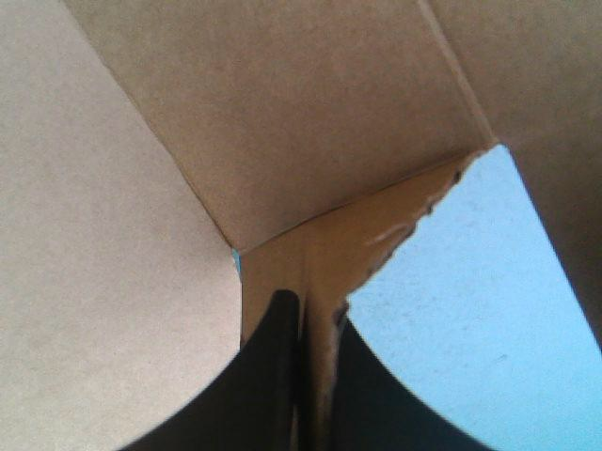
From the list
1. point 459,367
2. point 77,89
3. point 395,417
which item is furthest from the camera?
point 459,367

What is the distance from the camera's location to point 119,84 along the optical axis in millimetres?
181

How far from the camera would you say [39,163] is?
181 millimetres

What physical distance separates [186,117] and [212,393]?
0.446 feet

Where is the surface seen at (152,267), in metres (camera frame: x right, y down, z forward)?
(-0.065, 0.028, 0.206)

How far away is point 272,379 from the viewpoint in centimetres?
7.9

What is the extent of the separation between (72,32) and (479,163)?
0.613 ft

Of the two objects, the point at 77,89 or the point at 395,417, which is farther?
the point at 77,89

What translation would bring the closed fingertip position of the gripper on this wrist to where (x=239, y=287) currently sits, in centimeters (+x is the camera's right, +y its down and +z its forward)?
(-3.0, 0.7, 9.6)

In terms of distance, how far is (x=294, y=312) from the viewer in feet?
0.345

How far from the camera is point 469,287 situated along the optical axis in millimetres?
252

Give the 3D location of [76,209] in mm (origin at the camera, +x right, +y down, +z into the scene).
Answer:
(-91, 2, 190)

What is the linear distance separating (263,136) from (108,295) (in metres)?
0.097

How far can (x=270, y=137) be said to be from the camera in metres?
0.198

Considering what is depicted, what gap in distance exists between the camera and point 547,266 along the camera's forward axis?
263 mm

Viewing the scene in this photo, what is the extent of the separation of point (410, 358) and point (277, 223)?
0.113 meters

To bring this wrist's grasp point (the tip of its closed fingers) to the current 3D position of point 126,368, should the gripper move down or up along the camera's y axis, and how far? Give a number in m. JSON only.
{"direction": "down", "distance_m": 0.044}

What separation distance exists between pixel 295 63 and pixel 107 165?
0.284 ft

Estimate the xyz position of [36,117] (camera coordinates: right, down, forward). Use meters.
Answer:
(-0.099, -0.032, 0.177)

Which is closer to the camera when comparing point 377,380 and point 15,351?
point 377,380

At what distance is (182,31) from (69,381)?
159 millimetres

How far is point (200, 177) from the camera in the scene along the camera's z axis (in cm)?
19.9

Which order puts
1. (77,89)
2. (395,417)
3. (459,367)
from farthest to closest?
(459,367)
(77,89)
(395,417)

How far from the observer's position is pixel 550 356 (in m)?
0.284

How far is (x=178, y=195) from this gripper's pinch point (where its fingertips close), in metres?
0.100

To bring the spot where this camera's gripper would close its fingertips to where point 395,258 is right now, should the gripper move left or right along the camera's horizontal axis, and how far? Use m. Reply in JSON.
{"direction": "right", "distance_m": 0.047}

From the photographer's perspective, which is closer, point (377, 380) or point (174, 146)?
point (377, 380)
